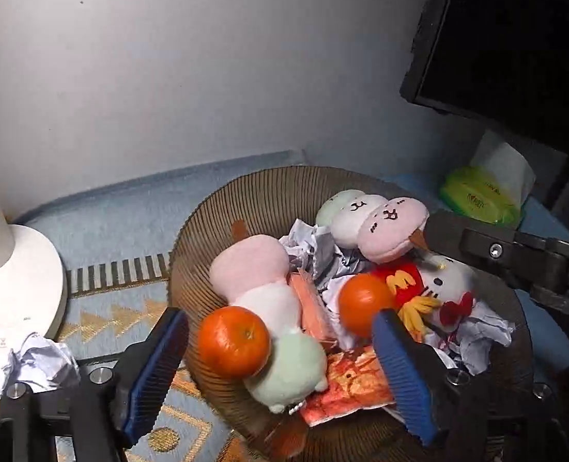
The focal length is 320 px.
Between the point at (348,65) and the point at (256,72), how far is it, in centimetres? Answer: 11.3 cm
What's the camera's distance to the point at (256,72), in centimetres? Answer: The depth is 28.1 cm.
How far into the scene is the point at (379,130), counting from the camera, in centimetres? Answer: It's roughly 41.4 cm from the lens.
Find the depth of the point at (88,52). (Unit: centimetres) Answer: Estimated at 19.1 cm.
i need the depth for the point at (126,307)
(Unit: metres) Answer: Estimated at 0.217 m.
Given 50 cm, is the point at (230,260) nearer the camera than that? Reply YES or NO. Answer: YES.
